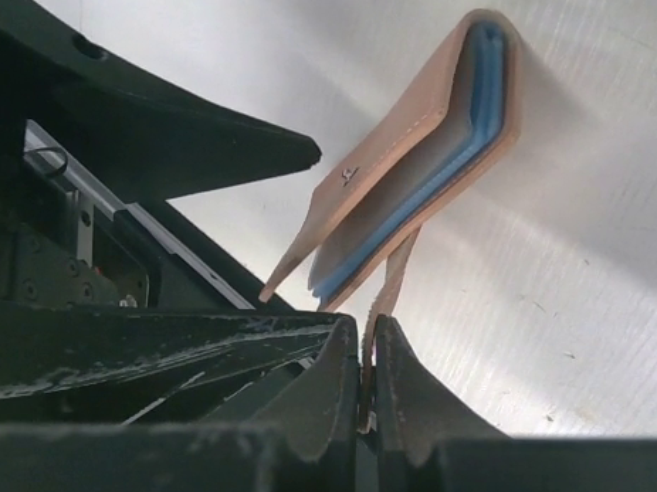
Input: Is it the point at (605, 187) or the point at (498, 125) that's closer to the camera?
Output: point at (498, 125)
Input: Straight-line distance, the point at (407, 323) to the point at (196, 128)? (Unit: millimetres)
Output: 121
Input: Which has the lower depth value, the point at (407, 323) or the point at (196, 128)?
Output: point at (196, 128)
Input: what depth is the point at (233, 382) at
(Unit: millimetres)
Output: 174
